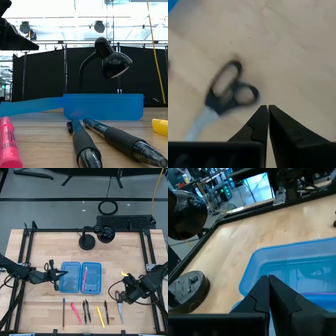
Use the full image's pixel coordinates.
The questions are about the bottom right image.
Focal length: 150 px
How far is the box at pixel column 312, row 268 from the end of the gripper fingers? Report lengths in mm. Number only.
229
